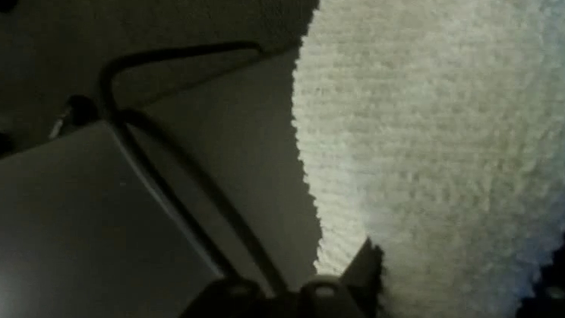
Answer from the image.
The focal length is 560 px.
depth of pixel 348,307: 4 in
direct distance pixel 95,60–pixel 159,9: 9 in
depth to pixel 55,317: 15 in
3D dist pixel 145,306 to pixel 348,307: 9 in
